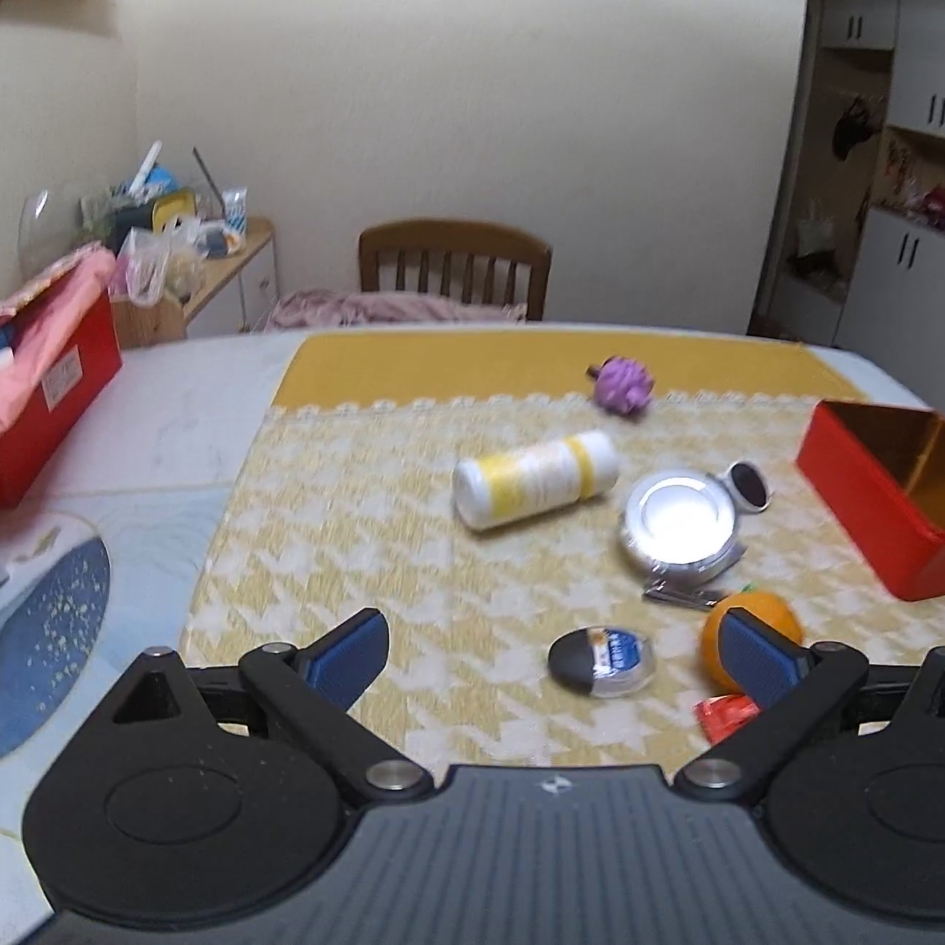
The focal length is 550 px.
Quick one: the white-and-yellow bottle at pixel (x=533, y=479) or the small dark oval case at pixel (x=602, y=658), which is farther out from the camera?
white-and-yellow bottle
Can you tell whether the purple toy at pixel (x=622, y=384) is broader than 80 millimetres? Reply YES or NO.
NO
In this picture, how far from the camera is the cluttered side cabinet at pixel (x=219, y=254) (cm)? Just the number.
82.5
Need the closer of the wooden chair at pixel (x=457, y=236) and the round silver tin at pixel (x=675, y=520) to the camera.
round silver tin
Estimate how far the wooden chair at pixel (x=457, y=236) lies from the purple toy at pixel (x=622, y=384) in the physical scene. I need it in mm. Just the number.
819
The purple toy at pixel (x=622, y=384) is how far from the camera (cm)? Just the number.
47.0
